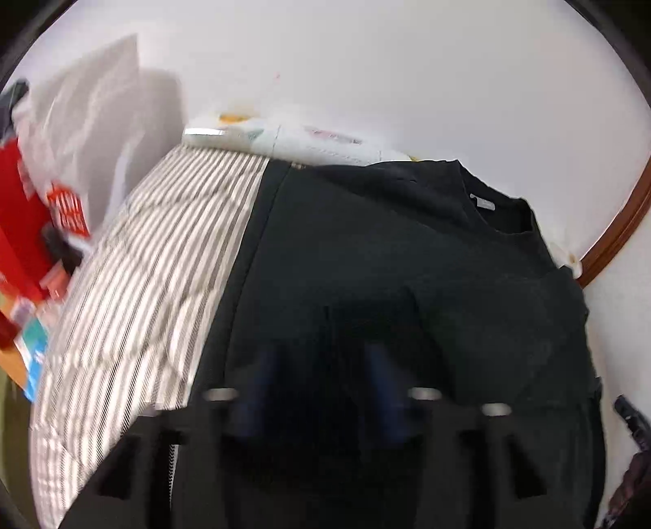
Of the spot at column 237, row 395 and the spot at column 269, row 156, the camera is closer to the spot at column 237, row 395.
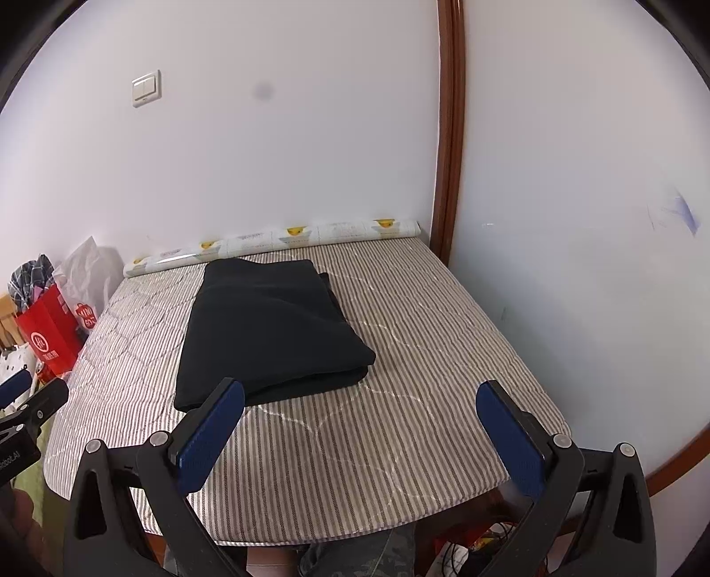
Of the spot at column 345, row 213 and the spot at column 475, row 333, the camera is closer to the spot at column 475, row 333.
